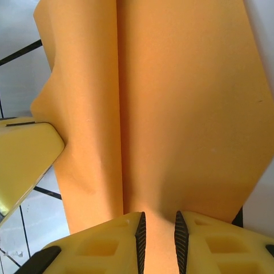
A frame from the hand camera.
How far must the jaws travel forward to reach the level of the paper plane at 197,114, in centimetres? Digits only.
0.8
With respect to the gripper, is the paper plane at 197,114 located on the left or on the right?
right
